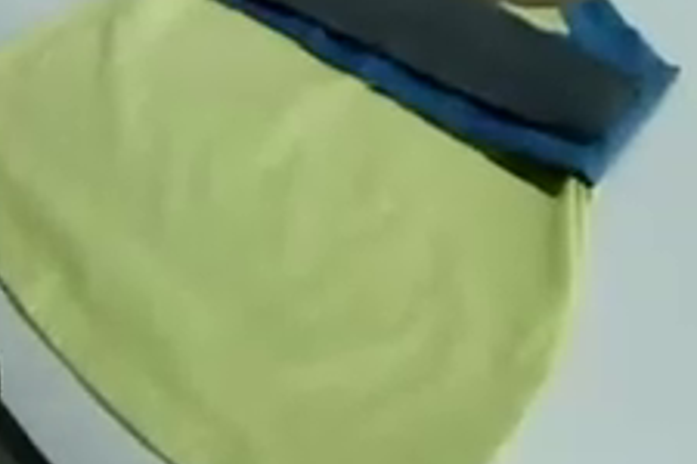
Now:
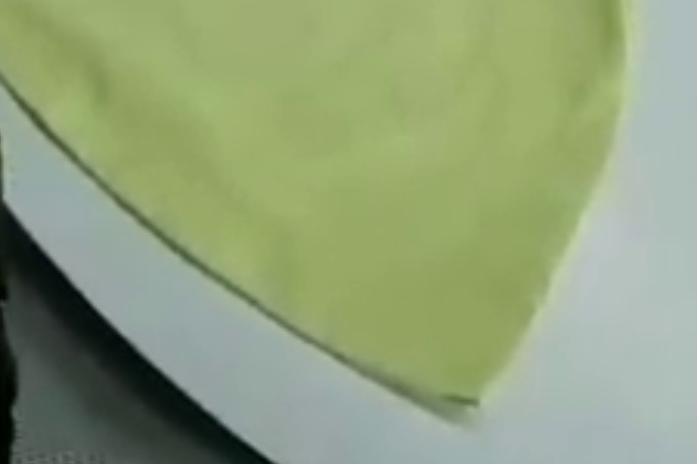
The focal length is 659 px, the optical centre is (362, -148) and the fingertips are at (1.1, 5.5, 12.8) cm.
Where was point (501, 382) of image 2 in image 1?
out of view
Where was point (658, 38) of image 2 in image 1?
[603, 278]
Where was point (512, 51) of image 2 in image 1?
[463, 287]
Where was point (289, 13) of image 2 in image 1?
[257, 231]
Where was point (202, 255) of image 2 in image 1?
[160, 442]
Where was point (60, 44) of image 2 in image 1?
[38, 227]
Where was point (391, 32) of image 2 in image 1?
[352, 260]
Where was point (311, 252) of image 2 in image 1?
[261, 451]
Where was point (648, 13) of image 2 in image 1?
[596, 256]
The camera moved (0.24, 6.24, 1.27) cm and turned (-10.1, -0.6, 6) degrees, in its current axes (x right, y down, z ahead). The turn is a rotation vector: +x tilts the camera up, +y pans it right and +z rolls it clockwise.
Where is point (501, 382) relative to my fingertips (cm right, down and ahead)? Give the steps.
Same point in image 1: out of view, so can't triangulate
Depth ≈ 15.7 cm
Right of the camera ≈ 4.5 cm
Down from the camera ≈ 17.1 cm
From the fingertips = (right, down, depth) - fingertips = (4.5, 17.1, 15.7) - (1.1, 5.5, 12.8) = (3.4, 11.6, 2.9) cm
Would the fingertips close on that exact spot? no
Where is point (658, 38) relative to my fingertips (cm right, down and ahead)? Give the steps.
Same point in image 1: (603, 278)
Lens distortion: too large to triangulate
Depth ≈ 28.4 cm
Right of the camera ≈ 14.2 cm
Down from the camera ≈ 8.9 cm
From the fingertips = (right, down, depth) - fingertips = (14.2, 8.9, 28.4) - (1.1, 5.5, 12.8) = (13.1, 3.4, 15.6) cm
Would the fingertips close on that exact spot? no
